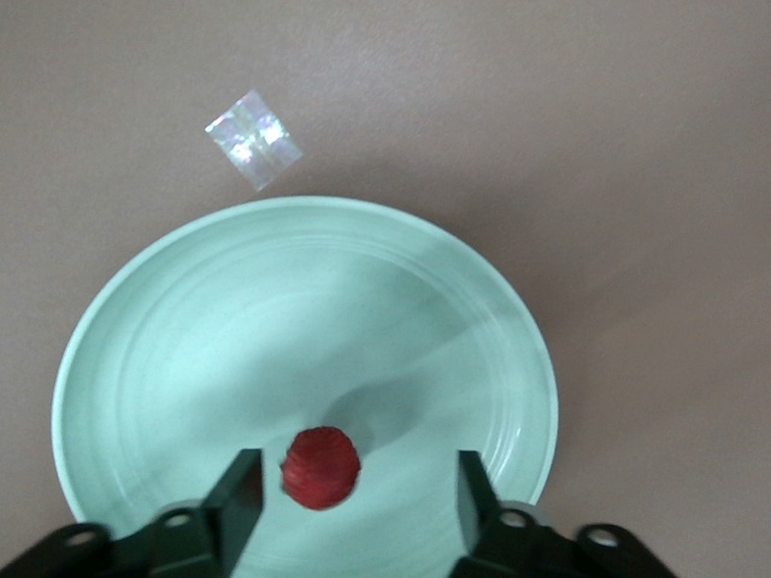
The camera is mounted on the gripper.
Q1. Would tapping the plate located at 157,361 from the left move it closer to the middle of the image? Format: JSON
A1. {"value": "yes"}

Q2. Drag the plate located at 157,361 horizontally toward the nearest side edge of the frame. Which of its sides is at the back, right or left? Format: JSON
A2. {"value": "right"}

